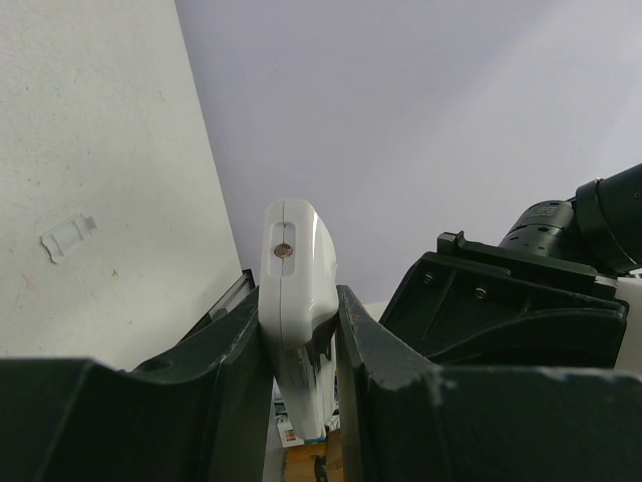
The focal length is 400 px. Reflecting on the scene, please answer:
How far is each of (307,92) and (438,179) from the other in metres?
0.310

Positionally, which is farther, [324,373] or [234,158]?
[234,158]

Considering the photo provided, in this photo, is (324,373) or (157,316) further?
(157,316)

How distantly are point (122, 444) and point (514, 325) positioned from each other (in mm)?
181

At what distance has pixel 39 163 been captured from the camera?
30.0 centimetres

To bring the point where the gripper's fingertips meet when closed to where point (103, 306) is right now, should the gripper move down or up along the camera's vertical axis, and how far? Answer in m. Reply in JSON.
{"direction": "down", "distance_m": 0.036}

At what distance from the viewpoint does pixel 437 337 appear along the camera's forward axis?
0.194 metres

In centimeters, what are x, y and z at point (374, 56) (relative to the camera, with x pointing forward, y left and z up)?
(75.0, -10.6, 36.1)

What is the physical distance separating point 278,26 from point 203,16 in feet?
0.478

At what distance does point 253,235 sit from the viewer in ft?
2.681

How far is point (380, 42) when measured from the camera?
746 millimetres

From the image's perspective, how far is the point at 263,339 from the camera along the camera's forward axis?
0.351 ft

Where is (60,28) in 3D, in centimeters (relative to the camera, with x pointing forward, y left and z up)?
(36.0, 23.9, 20.0)

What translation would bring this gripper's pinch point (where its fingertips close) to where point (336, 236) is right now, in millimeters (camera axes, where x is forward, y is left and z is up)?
(663, -41, 36)

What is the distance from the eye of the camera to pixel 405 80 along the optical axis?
29.77 inches

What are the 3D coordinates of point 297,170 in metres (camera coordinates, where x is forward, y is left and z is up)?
(0.792, 0.043, 0.151)

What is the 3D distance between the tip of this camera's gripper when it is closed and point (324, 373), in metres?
0.031

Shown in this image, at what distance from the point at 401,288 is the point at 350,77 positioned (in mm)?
642

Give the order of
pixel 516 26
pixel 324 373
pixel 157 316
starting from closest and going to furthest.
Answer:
pixel 324 373
pixel 157 316
pixel 516 26

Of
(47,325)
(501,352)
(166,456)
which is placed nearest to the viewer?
(166,456)

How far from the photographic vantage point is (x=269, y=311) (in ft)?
0.338

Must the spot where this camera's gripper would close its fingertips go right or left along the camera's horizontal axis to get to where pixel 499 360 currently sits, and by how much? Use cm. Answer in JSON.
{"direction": "right", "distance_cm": 9.3}

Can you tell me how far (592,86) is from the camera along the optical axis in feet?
2.455

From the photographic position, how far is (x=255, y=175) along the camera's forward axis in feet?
2.611

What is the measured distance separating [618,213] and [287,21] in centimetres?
70.1

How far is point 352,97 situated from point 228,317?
73.2 cm

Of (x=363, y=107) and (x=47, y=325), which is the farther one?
(x=363, y=107)
